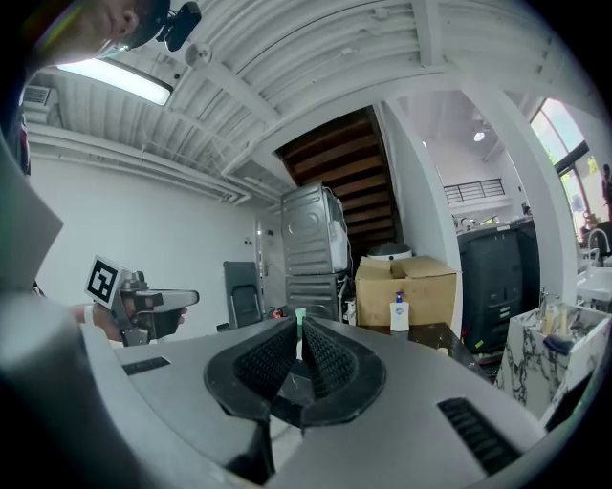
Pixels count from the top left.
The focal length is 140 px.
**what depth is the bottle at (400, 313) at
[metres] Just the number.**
0.597

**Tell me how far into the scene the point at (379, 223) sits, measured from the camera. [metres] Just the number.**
2.366

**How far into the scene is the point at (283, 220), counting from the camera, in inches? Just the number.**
56.2

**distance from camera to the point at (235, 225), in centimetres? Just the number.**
256.2

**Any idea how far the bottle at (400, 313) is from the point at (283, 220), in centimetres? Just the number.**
122.4

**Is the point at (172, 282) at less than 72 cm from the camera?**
No.

